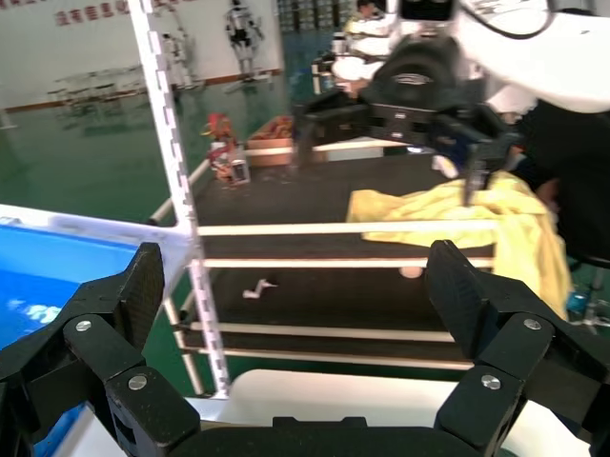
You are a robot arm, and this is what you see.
point (x=344, y=178) depth (from camera)	5 ft
3D distance between point (x=586, y=229) and point (x=359, y=428)	5 ft
farther object (point (x=587, y=236) | point (x=45, y=390))	Point (x=587, y=236)
